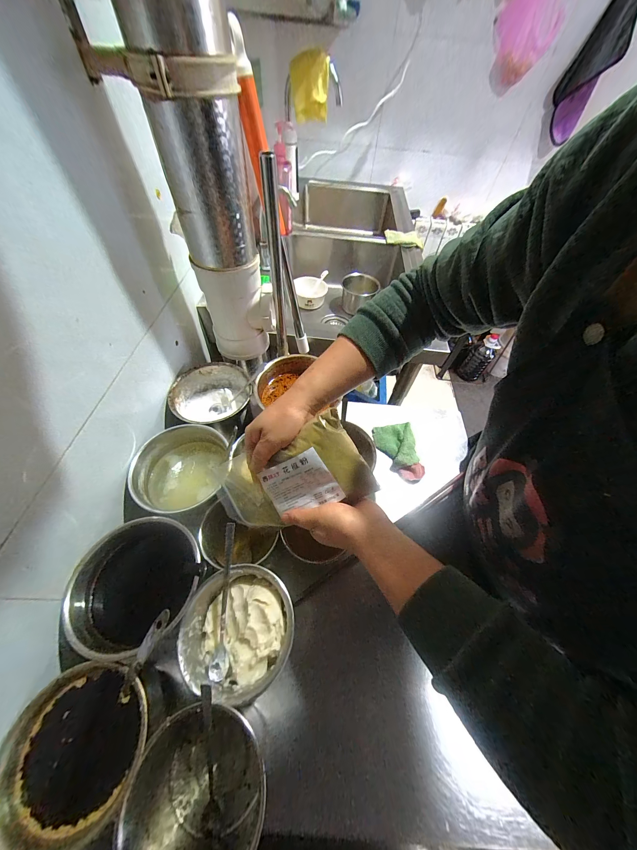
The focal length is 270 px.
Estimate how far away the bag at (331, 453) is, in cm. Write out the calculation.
Endpoints: (219, 496), (361, 449)
Actual size ~ 20.4 cm
Apparent size = sqrt((361 - 219)**2 + (496 - 449)**2) = 150 px
Depth = focal length * actual size / apparent size = 270 * 20.4 / 150 = 36.7 cm
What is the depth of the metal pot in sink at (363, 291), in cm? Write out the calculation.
Endpoints: (352, 273), (352, 316)
Actual size ~ 16.6 cm
Apparent size = 316 - 273 = 43 px
Depth = focal length * actual size / apparent size = 270 * 16.6 / 43 = 104.2 cm
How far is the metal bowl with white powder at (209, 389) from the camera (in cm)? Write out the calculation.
Endpoints: (167, 393), (251, 393)
Actual size ~ 17.7 cm
Apparent size = 251 - 167 = 84 px
Depth = focal length * actual size / apparent size = 270 * 17.7 / 84 = 56.9 cm
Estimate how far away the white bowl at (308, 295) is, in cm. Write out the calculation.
Endpoints: (310, 276), (310, 310)
Actual size ~ 13.2 cm
Apparent size = 310 - 276 = 34 px
Depth = focal length * actual size / apparent size = 270 * 13.2 / 34 = 104.8 cm
